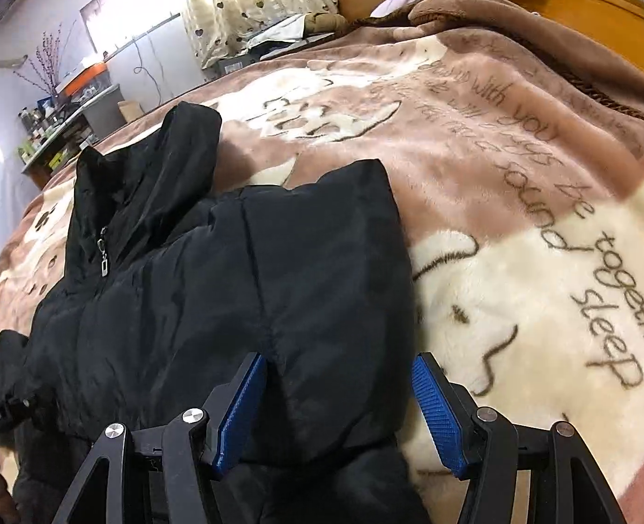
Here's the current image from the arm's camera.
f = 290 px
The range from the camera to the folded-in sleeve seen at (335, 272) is 160 millimetres.
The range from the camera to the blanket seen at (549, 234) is 185 millimetres.
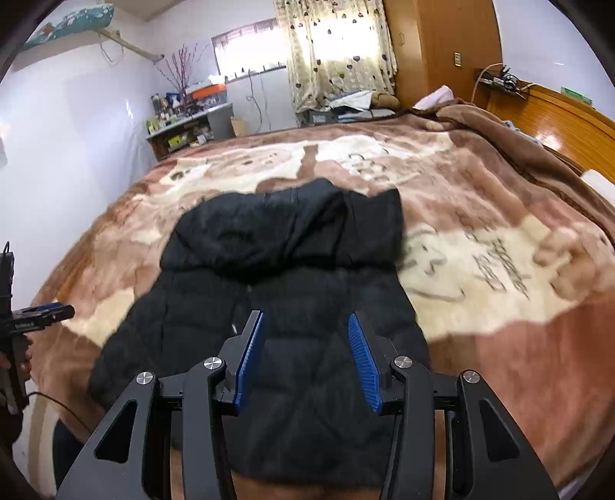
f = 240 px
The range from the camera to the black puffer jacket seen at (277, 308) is 332 millimetres.
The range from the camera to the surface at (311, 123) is 1648 millimetres.
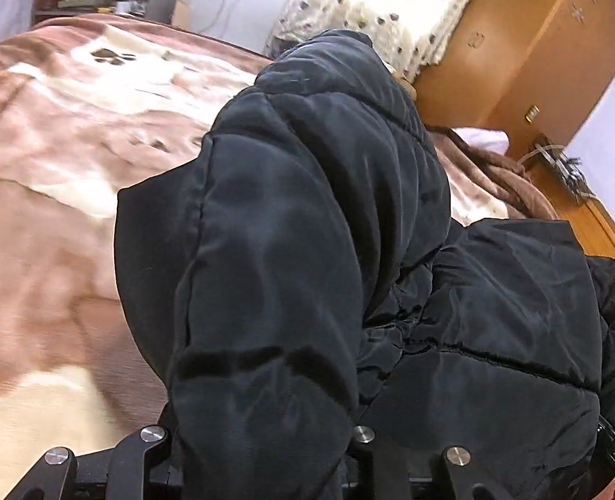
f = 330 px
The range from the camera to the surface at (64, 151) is 322 millimetres.
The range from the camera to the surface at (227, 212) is 85 millimetres.
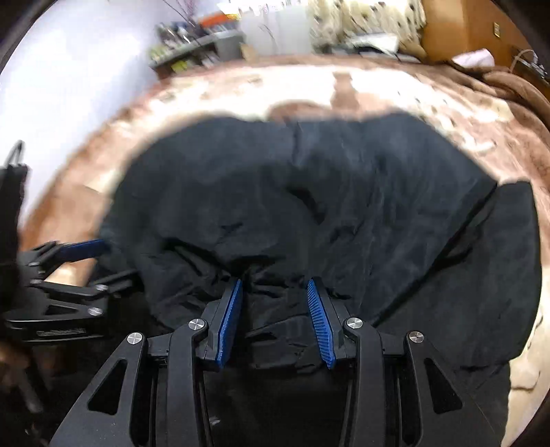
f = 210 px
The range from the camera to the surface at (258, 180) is 134 millimetres.
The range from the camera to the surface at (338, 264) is 120 millimetres.
